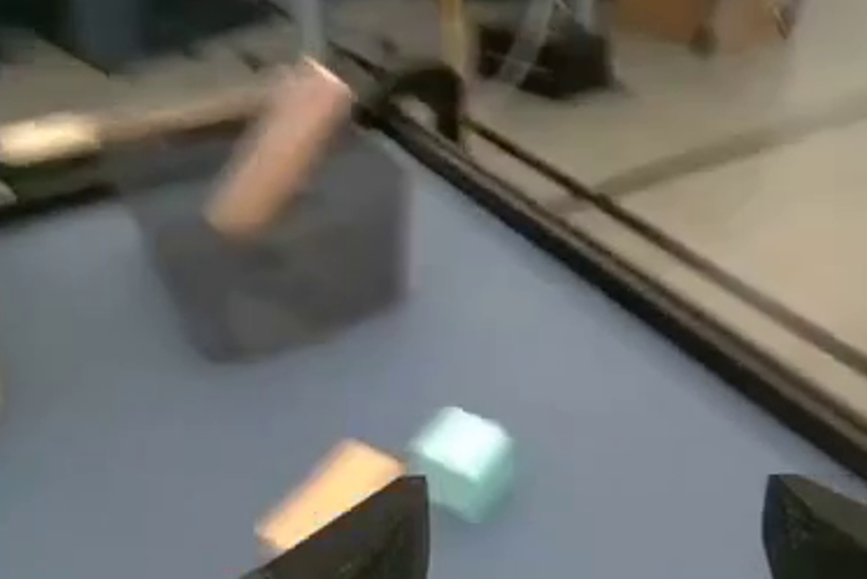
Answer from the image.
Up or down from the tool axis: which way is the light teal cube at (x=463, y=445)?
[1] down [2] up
[1]
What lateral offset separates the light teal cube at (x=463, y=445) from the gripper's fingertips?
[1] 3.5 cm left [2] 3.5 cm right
[1]
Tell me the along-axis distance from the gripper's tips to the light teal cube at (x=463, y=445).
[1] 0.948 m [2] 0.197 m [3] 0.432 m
[2]
